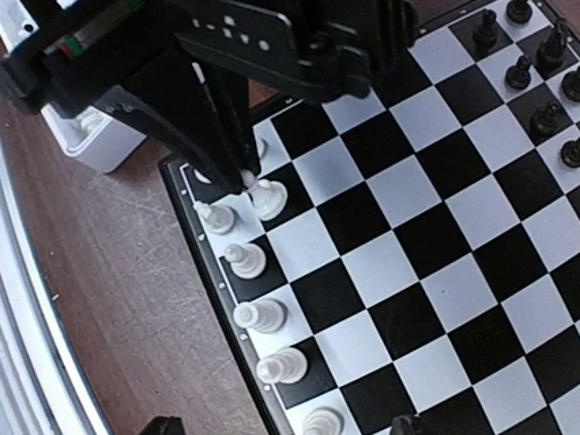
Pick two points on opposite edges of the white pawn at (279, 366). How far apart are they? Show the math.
Real size ≈ 2.6 cm
Opposite edges: (256, 366), (307, 366)
Size in the image = 307 - 256 = 51 px
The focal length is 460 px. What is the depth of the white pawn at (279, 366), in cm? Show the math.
Distance = focal length * real size / size in the image = 460 * 2.6 / 51 = 23.5 cm
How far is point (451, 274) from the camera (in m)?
0.229
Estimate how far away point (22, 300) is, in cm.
31.1
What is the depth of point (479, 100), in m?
0.249
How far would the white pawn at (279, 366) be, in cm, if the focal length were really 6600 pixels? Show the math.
Distance = focal length * real size / size in the image = 6600 * 2.6 / 51 = 336.5 cm
